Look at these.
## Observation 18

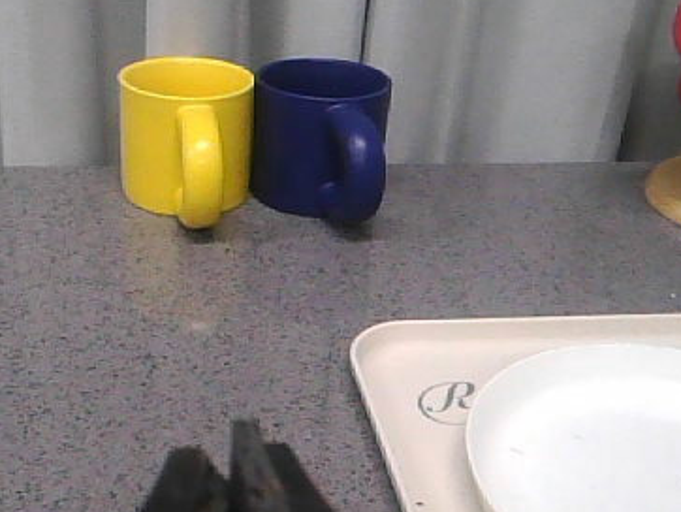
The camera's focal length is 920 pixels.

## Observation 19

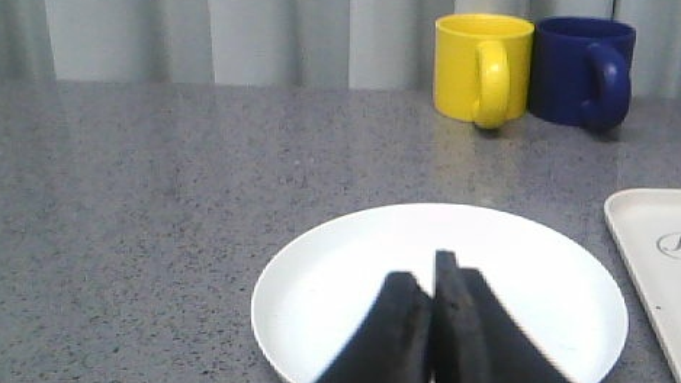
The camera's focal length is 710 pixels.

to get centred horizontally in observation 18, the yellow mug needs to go right.
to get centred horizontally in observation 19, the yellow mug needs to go left.
